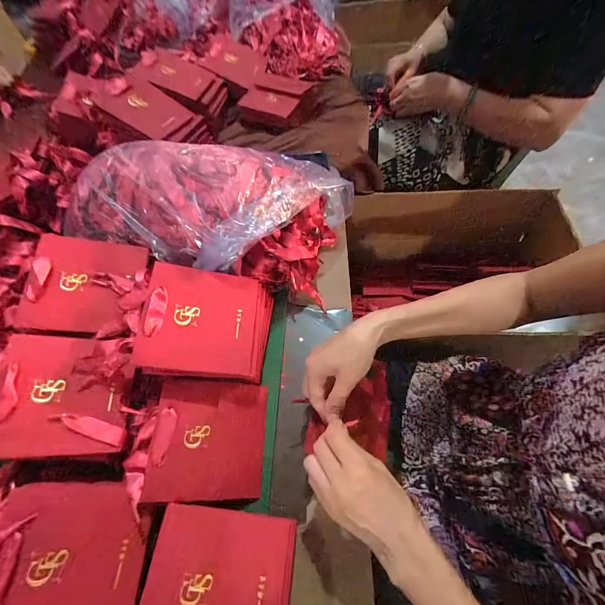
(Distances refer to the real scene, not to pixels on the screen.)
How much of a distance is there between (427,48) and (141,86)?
0.685 meters

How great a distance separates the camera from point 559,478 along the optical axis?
0.261 m

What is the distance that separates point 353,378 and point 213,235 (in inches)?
10.85

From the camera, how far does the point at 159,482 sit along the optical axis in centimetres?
36.1

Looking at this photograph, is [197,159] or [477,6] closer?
[197,159]

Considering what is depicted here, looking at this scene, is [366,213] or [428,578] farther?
[366,213]

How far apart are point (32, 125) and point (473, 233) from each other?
1.265 meters

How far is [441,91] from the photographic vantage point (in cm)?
68.1

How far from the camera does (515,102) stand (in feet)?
2.018

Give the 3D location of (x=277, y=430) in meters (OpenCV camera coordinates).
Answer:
(-0.034, 0.178, 0.430)

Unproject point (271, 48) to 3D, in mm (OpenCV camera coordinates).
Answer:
(-79, -648, 803)

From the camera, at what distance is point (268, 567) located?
349 millimetres

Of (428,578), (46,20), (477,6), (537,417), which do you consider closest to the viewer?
(428,578)

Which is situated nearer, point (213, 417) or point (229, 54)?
point (213, 417)

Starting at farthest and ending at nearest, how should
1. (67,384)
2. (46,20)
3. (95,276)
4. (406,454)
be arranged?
(46,20) > (406,454) > (95,276) > (67,384)

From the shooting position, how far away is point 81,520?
337 millimetres

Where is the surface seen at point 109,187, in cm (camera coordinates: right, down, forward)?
(-29.6, -17.5, 48.3)

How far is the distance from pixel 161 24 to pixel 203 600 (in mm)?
1327

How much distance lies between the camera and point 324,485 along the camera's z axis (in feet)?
0.949

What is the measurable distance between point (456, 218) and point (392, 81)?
14.40 inches

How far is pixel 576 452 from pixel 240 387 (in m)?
0.362

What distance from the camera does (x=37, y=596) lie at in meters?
0.300

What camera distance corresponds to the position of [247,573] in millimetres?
342
